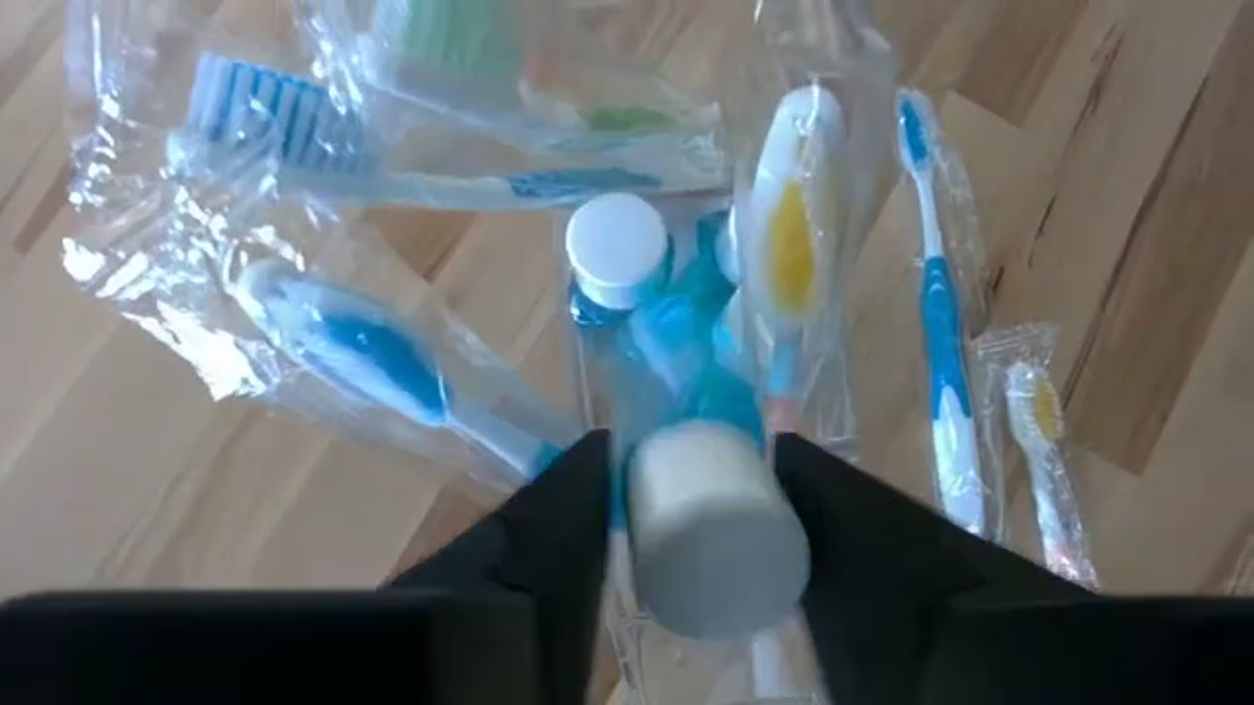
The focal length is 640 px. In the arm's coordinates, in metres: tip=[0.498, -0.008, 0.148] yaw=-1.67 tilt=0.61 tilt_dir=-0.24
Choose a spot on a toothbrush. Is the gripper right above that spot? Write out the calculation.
Toothbrush: pixel (955, 443)
Where the gripper would land: (689, 468)
Gap right in the picture ≈ 0.117 m
Gap up in the picture ≈ 0.018 m
Picture right, in the arm's axes = (cos(yaw), sin(yaw)) = (cos(-1.67), sin(-1.67)) = (-0.099, -0.995)
Picture up, in the arm's axes = (-sin(yaw), cos(yaw)) = (0.995, -0.099)
Move = gap right × picture right + gap up × picture up = 0.117 × (-0.099, -0.995) + 0.018 × (0.995, -0.099) = (0.006, -0.118) m
New position = tip + move = (0.498, -0.008) + (0.006, -0.118) = (0.504, -0.126) m
Length of the move = √(0.006² + (-0.118)²) = 0.118 m
Lined up (within 0.02 m)? 0.118 ≥ 0.02, so no
